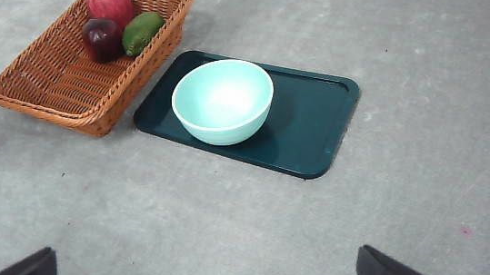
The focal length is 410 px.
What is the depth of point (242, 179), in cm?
47.2
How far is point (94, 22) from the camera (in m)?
0.600
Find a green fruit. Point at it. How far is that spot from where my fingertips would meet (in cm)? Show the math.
Where the fingertips would meet: at (209, 259), depth ≈ 12.3 cm
Green fruit: at (142, 33), depth ≈ 58.5 cm
Ahead = object depth − fingertip depth = 58.5 − 12.3 = 46.2 cm
Right of the fingertips ≈ -9.2 cm
Down from the fingertips ≈ -21.3 cm
Distance = √(ahead² + right² + down²) = √(46.2² + (-9.2)² + (-21.3)²) = 51.7 cm
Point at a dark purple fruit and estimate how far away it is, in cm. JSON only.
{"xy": [100, 38], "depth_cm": 59.2}
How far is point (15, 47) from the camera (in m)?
0.716
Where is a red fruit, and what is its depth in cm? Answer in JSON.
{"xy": [110, 1], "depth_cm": 62.1}
